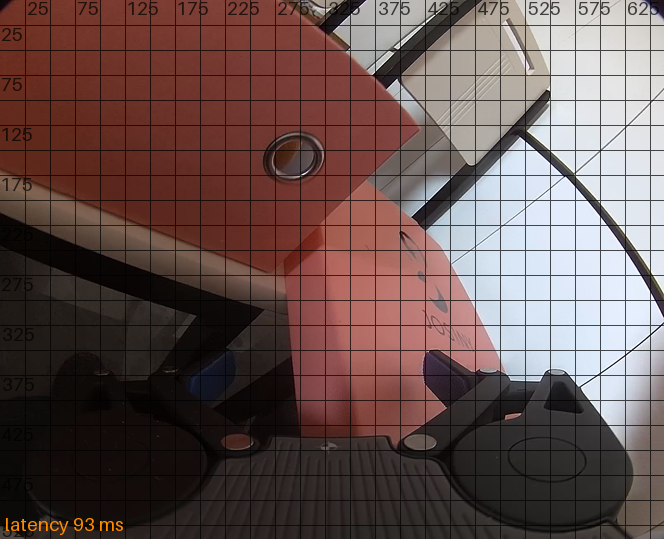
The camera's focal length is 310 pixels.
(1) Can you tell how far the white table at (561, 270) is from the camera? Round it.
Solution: 18 in
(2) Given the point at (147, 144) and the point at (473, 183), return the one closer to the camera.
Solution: the point at (147, 144)
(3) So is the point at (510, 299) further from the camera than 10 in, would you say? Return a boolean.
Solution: true
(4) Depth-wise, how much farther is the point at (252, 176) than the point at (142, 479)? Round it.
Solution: 3 in
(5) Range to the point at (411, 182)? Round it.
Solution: 31 in
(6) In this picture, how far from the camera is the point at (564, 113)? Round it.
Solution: 19 in
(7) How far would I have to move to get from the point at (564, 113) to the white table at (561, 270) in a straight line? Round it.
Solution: 16 in
